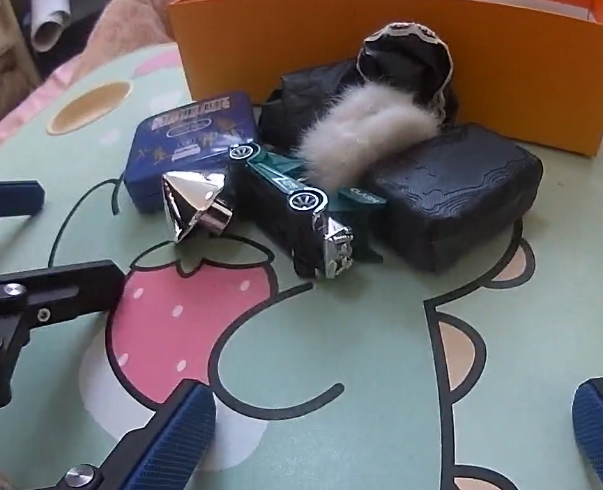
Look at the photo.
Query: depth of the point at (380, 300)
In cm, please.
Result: Roughly 13.7 cm
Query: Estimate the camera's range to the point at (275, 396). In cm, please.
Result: Roughly 12.0 cm
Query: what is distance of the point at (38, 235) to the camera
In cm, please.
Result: Roughly 19.8 cm
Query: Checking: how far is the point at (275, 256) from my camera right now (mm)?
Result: Roughly 158 mm
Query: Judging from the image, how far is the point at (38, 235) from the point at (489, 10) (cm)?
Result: Roughly 23.8 cm
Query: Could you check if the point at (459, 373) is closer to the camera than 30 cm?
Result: Yes
